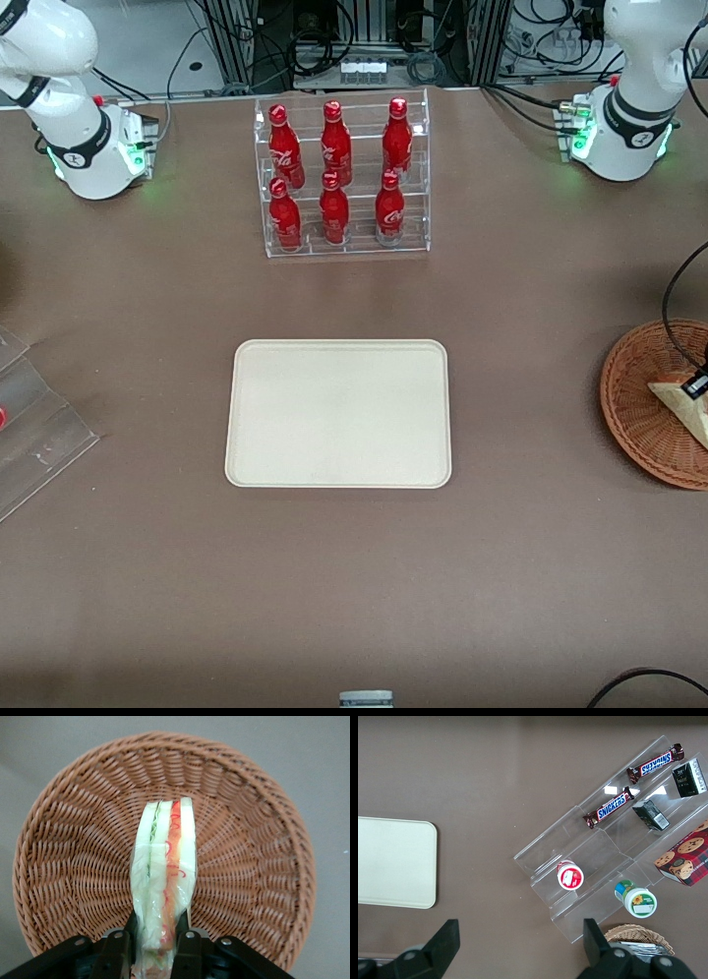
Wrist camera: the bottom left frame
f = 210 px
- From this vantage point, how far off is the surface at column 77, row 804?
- 22.0 cm
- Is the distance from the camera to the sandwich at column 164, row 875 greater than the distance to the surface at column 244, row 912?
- no
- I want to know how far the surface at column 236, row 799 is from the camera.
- 21.8 cm
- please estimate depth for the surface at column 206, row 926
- 24.8 cm
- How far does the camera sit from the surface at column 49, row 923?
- 22.8 cm
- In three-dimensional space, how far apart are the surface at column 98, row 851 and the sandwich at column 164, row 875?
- 12.8 cm
